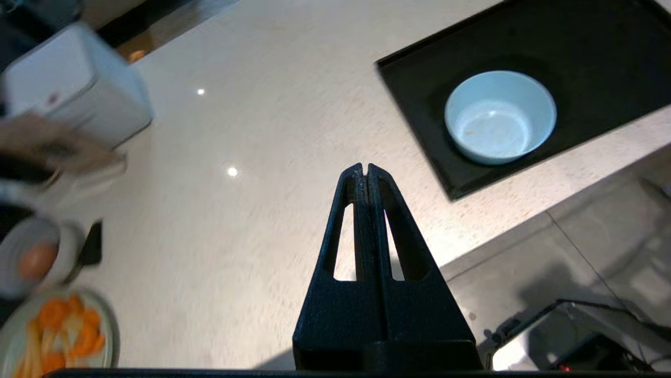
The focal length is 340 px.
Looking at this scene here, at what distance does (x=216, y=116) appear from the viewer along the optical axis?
1.875 ft

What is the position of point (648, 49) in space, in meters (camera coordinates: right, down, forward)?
(0.414, -0.189, 0.449)

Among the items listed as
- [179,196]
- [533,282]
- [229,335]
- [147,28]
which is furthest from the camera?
[147,28]

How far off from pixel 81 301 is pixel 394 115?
1.723 ft

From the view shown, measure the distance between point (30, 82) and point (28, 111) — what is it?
123 mm

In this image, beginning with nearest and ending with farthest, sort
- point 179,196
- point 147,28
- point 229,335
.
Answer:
point 229,335
point 179,196
point 147,28

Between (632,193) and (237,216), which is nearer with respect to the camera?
(237,216)

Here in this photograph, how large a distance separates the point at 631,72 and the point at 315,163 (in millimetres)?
436

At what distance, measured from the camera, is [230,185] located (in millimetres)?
518

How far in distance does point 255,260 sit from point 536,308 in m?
0.991

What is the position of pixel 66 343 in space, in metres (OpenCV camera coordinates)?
(-0.371, 0.209, 0.468)

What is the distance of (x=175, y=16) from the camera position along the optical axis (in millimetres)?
1973

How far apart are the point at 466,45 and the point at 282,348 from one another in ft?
1.626

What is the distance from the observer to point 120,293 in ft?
1.621

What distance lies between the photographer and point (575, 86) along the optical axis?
0.453 metres

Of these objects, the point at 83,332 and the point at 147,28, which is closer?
the point at 83,332

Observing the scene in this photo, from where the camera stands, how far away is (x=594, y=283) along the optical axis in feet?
3.461

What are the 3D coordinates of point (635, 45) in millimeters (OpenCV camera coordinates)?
(402, -196, 454)

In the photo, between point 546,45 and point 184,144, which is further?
point 184,144

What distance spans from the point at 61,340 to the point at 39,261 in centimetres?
11.9

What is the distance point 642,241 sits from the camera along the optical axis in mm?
1064

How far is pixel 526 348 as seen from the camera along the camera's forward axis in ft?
2.824

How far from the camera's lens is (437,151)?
463mm
